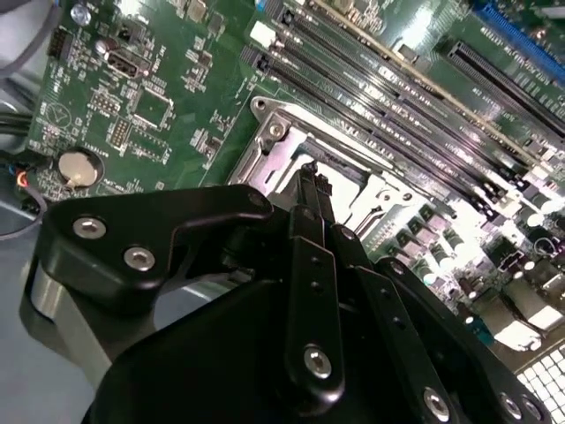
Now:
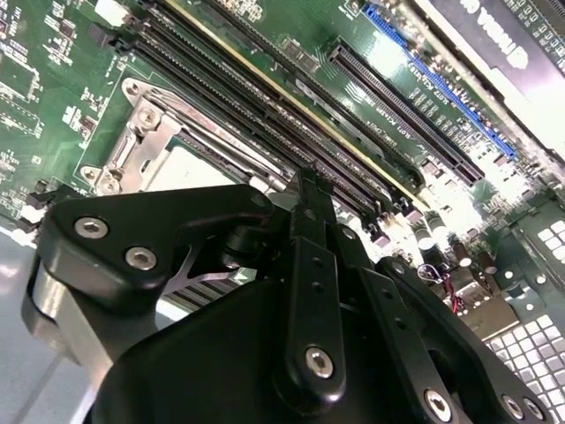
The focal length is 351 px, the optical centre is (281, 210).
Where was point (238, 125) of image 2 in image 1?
[359, 127]
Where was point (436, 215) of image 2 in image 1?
[538, 193]
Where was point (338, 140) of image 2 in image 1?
[450, 129]
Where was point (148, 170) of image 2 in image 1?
[272, 180]
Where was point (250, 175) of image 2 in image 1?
[367, 174]
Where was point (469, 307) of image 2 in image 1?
out of view
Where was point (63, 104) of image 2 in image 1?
[192, 128]
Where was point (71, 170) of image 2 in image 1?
hidden
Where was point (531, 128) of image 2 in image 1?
out of view
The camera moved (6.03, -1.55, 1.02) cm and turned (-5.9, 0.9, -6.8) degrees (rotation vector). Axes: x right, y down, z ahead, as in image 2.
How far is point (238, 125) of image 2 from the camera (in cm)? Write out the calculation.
In image 1: (359, 127)
Lens distortion: small
Corrected for the turn = (359, 127) rotated by (5.9, -0.9, 6.8) degrees = (367, 98)
Shift in x = 367 − 238 = 129 px
Pixels from centre = 367 − 281 = 86 px
Depth = (focal length × move right − pixels from centre × move ahead) / shift = (351 × 6.03 − 86 × 1.02) / 129 = (2116.53 − 87.72) / 129 = 2028.81 / 129 = 15.7 cm
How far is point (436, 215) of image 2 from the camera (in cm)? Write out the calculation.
In image 1: (538, 193)
Lens distortion: small
Corrected for the turn = (538, 193) rotated by (5.9, -0.9, 6.8) degrees = (533, 187)
Shift in x = 533 − 436 = 97 px
Pixels from centre = 533 − 281 = 252 px
Depth = (focal length × move right − pixels from centre × move ahead) / shift = (351 × 6.03 − 252 × 1.02) / 97 = (2116.53 − 257.04) / 97 = 1859.49 / 97 = 19.2 cm
